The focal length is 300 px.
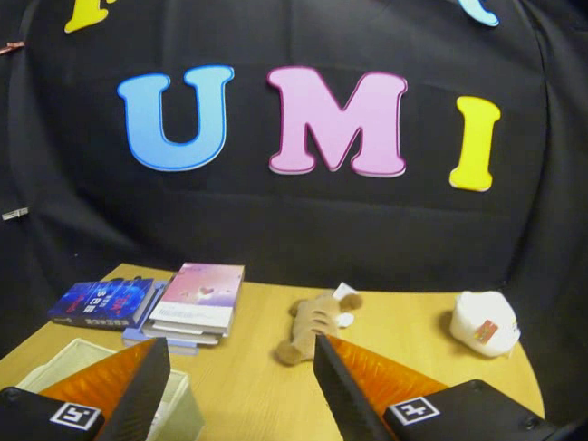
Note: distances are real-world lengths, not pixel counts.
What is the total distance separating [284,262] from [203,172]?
1.202 ft

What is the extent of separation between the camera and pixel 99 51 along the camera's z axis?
617mm

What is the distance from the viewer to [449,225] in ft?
2.596

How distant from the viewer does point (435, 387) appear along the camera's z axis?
89 millimetres

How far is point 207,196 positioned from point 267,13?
612 mm

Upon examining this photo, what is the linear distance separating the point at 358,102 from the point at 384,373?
72.2 cm

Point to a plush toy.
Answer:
(312,326)

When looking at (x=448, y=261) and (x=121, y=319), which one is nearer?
(x=121, y=319)

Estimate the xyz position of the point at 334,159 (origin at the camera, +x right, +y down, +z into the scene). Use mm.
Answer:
(107, -176, 740)

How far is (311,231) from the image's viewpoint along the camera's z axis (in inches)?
31.76

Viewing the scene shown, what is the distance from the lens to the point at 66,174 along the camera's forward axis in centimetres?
77.0

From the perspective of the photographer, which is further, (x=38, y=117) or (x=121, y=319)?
(x=38, y=117)

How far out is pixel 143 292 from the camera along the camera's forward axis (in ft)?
1.971

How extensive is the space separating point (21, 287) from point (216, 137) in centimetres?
92.9

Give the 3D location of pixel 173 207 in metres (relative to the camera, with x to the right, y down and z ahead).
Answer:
(-0.342, -0.043, 0.800)

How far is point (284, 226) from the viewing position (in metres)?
0.806

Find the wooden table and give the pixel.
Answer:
(272,432)

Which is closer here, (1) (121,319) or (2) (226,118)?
(1) (121,319)

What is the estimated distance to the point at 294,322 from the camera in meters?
0.590
